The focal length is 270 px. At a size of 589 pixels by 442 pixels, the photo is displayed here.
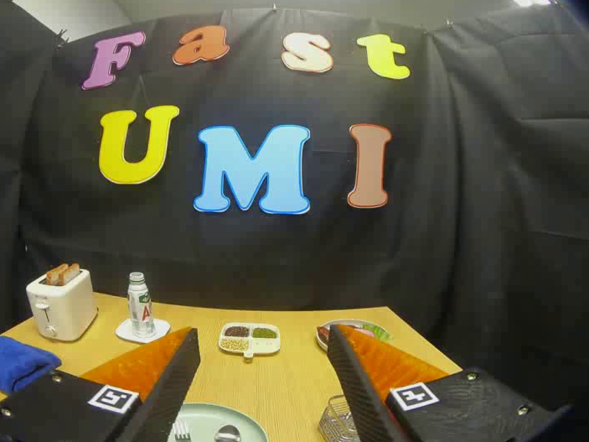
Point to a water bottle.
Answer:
(140,303)

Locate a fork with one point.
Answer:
(184, 440)

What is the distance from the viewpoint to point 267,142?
32.73 inches

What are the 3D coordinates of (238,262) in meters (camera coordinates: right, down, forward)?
(-0.174, 0.151, 0.837)

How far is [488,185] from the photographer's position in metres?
0.798

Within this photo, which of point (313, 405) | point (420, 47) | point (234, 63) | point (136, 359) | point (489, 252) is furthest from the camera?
point (420, 47)

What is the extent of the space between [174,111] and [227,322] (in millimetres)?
815

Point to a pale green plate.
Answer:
(245,423)

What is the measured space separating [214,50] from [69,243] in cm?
102.2

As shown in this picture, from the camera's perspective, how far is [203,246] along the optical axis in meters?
0.827

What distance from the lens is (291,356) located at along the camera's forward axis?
58.8cm

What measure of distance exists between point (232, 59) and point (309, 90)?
12.52 inches

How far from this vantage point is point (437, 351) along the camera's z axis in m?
0.587

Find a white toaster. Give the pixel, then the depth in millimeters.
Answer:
[62, 303], 442 millimeters

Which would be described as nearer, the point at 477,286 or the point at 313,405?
the point at 313,405

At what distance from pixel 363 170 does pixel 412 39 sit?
85.0 centimetres

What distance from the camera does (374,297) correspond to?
89.9 cm

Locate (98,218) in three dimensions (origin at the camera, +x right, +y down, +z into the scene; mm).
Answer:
(-692, -12, 797)

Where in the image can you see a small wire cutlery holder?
(338, 423)

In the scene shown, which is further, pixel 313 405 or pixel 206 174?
pixel 206 174

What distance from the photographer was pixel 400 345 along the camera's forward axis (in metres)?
0.634

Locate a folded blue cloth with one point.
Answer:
(12, 362)

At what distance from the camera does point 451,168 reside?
891mm
